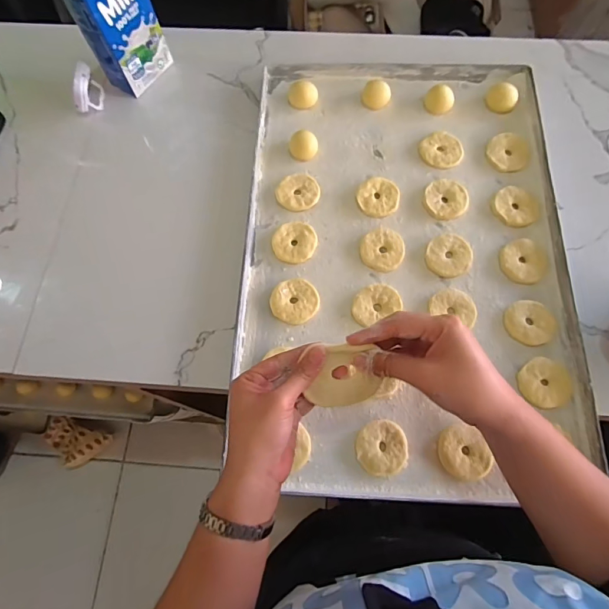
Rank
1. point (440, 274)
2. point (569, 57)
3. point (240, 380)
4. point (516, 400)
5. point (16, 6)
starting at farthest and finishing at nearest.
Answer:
point (16, 6) > point (569, 57) > point (440, 274) > point (240, 380) > point (516, 400)

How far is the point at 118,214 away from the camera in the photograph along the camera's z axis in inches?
23.18

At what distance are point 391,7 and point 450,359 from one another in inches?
48.72

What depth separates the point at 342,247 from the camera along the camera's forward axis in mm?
550

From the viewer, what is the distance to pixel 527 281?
51.9 centimetres

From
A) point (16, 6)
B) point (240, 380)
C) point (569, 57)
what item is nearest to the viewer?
point (240, 380)

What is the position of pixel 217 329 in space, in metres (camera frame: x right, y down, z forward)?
(-0.109, 0.032, 0.519)

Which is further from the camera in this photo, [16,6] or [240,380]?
[16,6]

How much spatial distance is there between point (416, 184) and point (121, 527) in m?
1.222

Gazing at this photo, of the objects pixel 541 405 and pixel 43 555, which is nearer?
pixel 541 405

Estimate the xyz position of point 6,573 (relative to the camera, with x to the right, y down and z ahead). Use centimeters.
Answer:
(-82.8, 75.0, 115.6)

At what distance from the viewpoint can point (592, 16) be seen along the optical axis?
114.2 cm

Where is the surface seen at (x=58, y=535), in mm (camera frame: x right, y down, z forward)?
(-704, 660, 1187)

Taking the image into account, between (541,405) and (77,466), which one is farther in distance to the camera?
(77,466)

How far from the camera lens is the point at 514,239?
0.543m

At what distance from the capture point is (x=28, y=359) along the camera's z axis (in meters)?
0.515

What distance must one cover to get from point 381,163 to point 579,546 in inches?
19.33

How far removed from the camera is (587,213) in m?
0.549

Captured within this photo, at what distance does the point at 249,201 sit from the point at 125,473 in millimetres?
1031

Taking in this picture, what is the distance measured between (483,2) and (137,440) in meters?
1.643

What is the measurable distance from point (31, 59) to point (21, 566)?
1283 mm

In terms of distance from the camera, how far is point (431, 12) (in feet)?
3.661

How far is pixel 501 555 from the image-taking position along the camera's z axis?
0.444m
